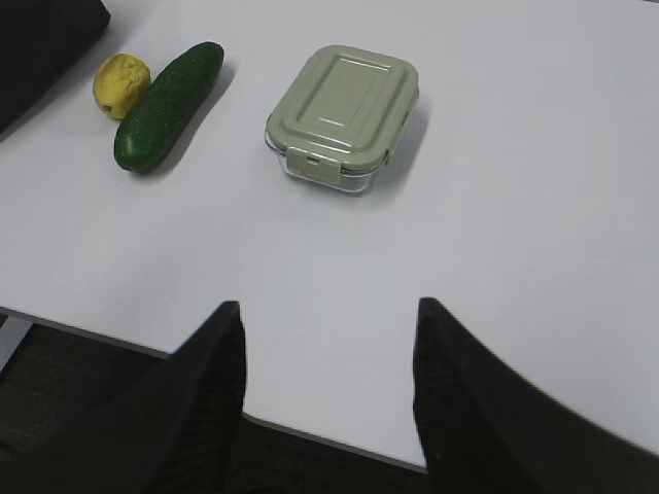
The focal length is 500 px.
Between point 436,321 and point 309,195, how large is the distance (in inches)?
13.08

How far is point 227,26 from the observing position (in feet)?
1.873

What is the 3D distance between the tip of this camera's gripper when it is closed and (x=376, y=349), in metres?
0.240

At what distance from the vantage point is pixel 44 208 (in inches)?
16.65

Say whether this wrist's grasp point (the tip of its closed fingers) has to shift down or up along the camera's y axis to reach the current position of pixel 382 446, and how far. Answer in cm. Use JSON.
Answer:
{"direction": "down", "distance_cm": 11.0}

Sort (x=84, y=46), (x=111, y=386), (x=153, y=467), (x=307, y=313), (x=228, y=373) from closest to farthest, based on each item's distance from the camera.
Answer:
(x=153, y=467)
(x=228, y=373)
(x=307, y=313)
(x=84, y=46)
(x=111, y=386)

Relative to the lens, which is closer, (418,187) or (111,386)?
(418,187)

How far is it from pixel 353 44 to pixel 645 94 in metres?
0.298

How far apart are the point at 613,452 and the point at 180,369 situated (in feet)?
0.217

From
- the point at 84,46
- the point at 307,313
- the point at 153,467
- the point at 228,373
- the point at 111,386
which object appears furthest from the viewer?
the point at 111,386

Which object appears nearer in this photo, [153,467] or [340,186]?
[153,467]

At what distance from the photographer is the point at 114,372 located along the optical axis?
114.7 centimetres

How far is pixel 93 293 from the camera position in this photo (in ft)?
1.238

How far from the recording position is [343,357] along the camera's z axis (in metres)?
0.348

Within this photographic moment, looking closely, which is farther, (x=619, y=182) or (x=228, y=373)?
(x=619, y=182)

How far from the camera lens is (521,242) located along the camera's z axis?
403mm

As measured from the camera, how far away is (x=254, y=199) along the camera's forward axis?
42.9 cm

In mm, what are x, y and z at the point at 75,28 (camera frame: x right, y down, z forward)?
(-256, -200, 509)

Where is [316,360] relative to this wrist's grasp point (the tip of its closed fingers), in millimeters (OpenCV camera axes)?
(-9, 65, 225)

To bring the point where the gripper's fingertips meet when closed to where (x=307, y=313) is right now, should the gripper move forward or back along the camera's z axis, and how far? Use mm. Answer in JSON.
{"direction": "forward", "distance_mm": 246}

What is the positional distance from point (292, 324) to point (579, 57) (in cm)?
42.2

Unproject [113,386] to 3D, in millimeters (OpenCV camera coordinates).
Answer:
(-483, 351, 1128)

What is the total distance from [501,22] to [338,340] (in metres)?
0.425

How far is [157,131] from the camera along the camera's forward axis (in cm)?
43.1

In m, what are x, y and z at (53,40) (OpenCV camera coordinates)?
(-0.265, -0.179, 0.485)

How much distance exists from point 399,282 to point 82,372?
1020mm

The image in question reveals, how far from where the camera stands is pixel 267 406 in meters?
0.329
